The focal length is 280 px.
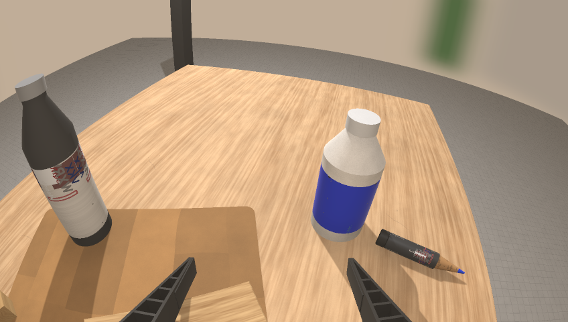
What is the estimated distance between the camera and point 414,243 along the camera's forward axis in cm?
26.6

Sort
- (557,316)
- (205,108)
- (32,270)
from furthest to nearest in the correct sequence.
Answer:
(557,316)
(205,108)
(32,270)

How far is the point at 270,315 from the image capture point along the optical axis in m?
0.218

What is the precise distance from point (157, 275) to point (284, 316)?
128 mm

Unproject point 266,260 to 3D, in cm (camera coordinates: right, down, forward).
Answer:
(-1.7, 10.0, 26.6)

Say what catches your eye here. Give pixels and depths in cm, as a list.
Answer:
- marker (414,251): 26.0 cm
- bottle (348,178): 23.7 cm

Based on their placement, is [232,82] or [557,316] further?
[557,316]

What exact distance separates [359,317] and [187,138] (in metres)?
0.359

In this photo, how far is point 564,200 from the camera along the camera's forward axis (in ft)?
5.056

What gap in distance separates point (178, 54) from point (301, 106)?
1856 mm

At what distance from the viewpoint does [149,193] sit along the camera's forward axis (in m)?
0.327

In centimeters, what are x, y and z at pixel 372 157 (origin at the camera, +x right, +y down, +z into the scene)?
(7.7, -0.3, 23.4)

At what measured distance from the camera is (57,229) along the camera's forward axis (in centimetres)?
25.5

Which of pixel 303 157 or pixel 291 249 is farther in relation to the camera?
pixel 303 157

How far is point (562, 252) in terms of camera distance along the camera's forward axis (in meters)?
1.121

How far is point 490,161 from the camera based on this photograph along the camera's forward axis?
1.938 m

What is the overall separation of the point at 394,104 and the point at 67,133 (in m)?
0.618

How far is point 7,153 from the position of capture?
157.4 cm
